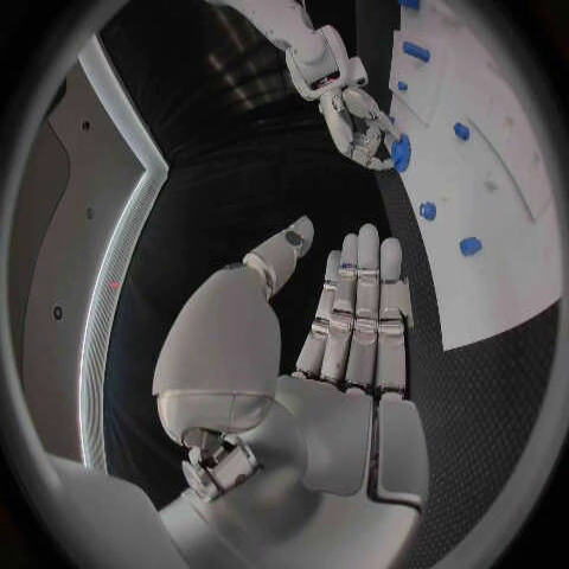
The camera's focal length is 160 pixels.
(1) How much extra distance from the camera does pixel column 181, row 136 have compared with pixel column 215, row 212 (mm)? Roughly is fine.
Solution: 146mm
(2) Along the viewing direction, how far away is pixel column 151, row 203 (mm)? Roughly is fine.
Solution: 1083mm
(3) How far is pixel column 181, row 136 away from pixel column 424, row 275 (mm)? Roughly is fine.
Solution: 1796mm
